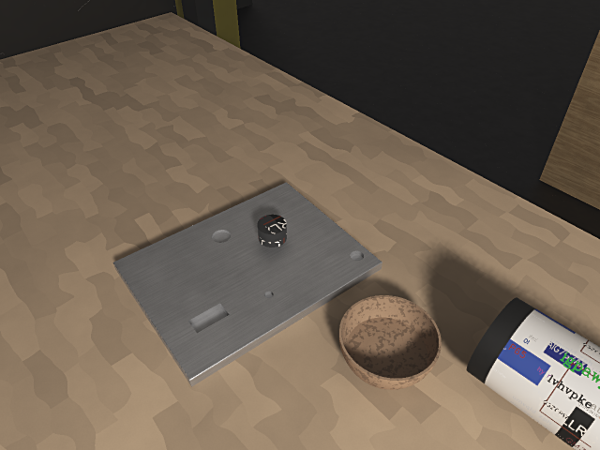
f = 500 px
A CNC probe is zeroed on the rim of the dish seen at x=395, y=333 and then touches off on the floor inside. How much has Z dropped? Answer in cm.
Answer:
2.1 centimeters
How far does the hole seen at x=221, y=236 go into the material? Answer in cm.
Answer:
0.3 centimeters
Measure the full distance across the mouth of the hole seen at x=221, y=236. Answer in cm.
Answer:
1.8 centimeters
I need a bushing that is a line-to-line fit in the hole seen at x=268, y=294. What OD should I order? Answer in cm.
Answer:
0.8 centimeters
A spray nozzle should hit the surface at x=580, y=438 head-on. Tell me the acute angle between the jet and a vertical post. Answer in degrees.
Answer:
85 deg
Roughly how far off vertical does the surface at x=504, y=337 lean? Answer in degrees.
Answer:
56 deg
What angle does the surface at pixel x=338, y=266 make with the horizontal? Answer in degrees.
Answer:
0 deg
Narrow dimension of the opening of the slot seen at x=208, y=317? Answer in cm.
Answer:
1.5 centimeters
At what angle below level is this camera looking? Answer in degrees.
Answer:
43 deg
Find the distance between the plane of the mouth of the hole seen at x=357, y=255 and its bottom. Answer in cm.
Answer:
0.5 centimeters
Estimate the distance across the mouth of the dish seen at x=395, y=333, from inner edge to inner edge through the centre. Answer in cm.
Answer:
7.4 centimeters
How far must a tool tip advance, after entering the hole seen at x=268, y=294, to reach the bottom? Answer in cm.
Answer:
0.3 centimeters
